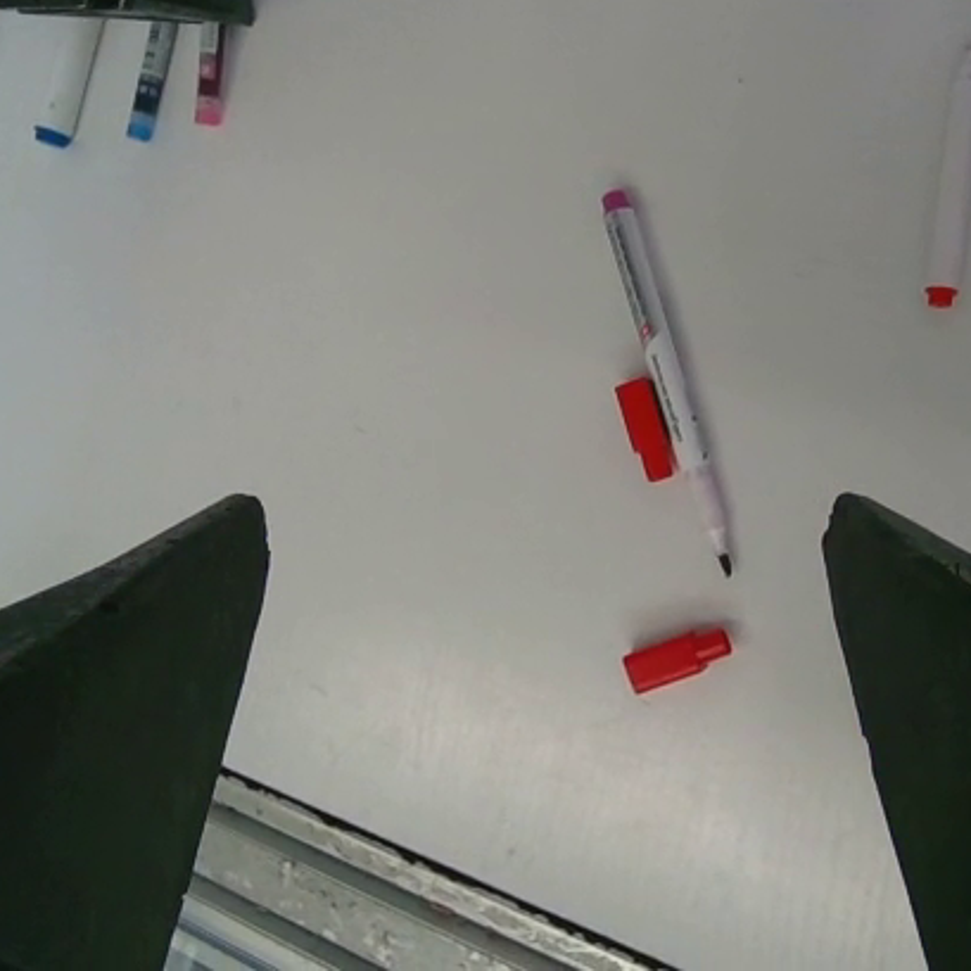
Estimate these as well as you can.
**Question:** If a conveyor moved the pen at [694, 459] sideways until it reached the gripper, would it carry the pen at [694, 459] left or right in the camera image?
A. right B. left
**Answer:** B

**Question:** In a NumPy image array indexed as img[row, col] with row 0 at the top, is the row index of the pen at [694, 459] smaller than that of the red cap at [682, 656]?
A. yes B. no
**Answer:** A

